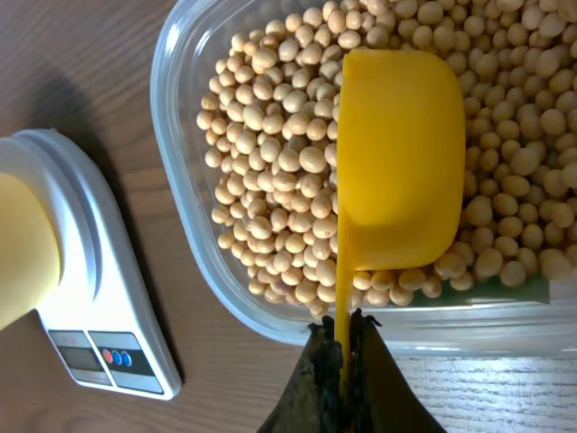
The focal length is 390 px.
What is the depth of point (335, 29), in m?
0.120
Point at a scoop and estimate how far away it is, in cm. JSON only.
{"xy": [400, 122], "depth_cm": 9.3}
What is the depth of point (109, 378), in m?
0.326
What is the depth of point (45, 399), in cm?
45.7
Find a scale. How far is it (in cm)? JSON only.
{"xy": [96, 313], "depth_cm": 29.5}
